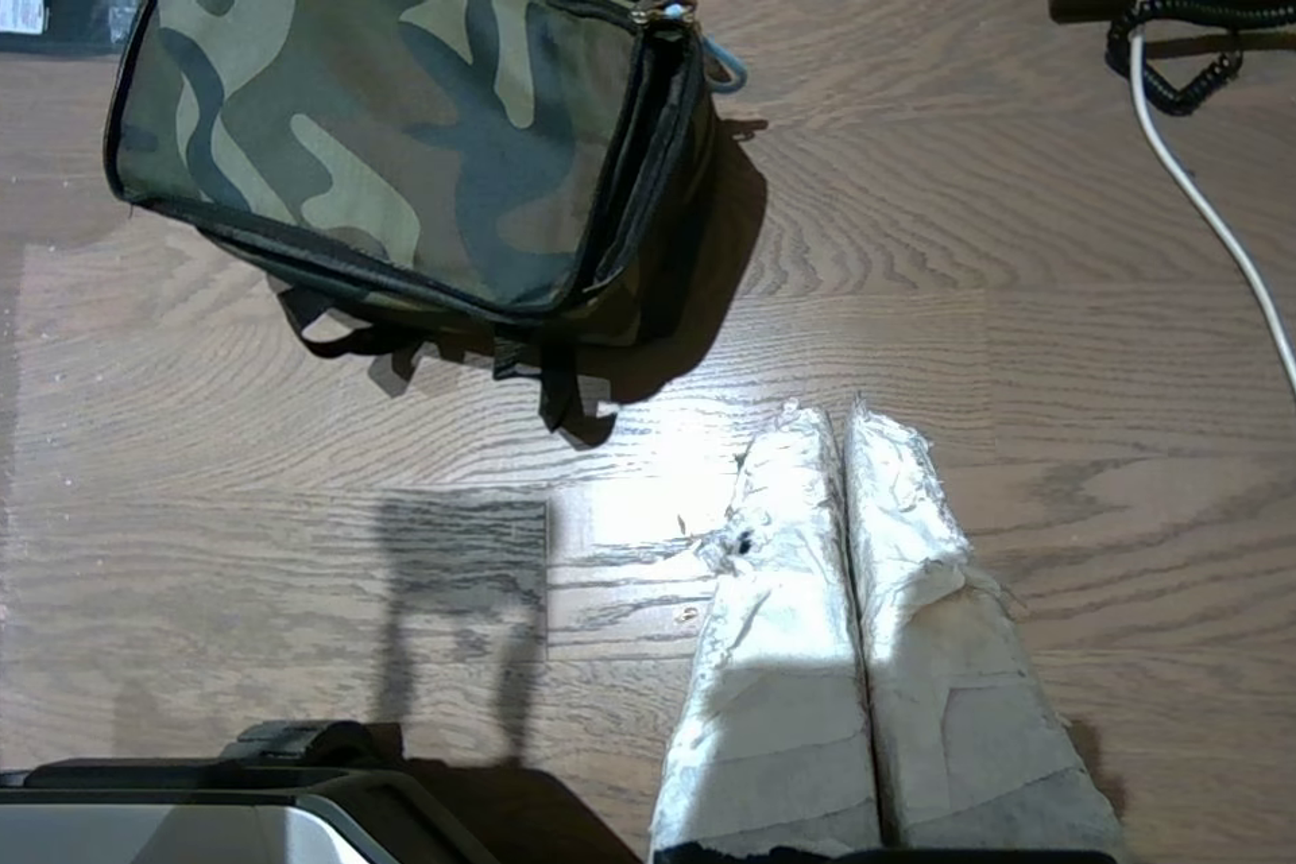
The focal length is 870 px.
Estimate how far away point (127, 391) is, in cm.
67.1
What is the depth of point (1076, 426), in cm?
61.6
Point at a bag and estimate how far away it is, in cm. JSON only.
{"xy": [437, 152], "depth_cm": 49.5}
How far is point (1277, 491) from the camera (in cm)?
60.0
